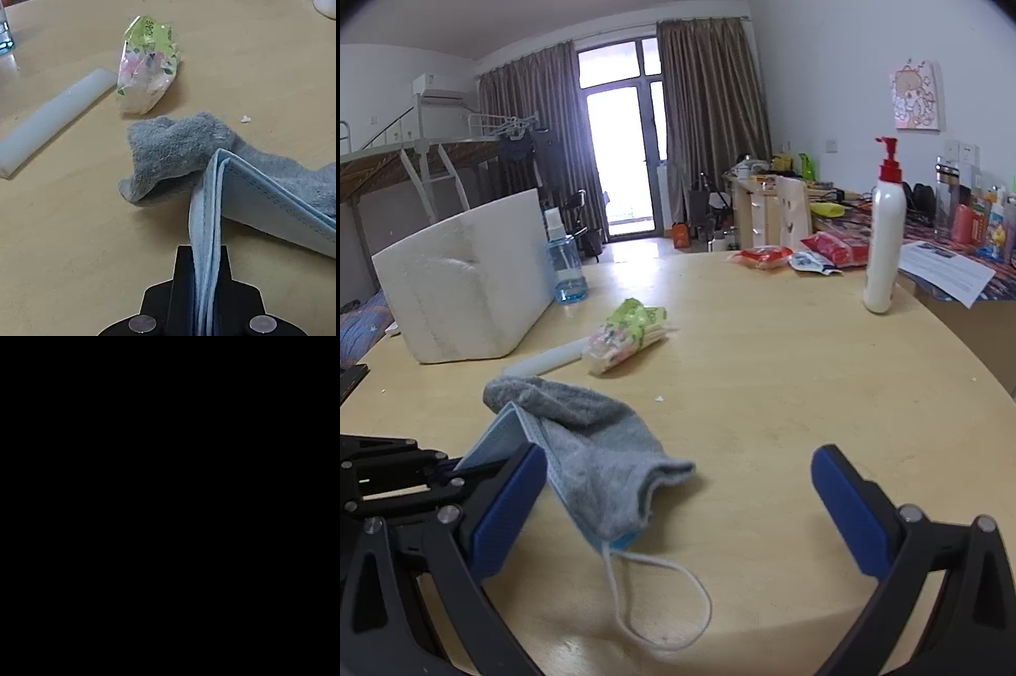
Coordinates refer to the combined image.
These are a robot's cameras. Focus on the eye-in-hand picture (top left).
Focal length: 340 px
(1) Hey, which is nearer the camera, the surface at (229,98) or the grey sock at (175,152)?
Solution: the grey sock at (175,152)
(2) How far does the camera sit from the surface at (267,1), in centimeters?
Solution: 38.1 cm
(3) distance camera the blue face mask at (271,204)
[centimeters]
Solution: 11.2 cm
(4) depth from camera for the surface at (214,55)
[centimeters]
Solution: 27.4 cm
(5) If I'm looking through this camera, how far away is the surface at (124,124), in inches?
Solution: 8.2 in
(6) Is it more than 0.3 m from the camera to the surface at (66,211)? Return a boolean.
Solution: false
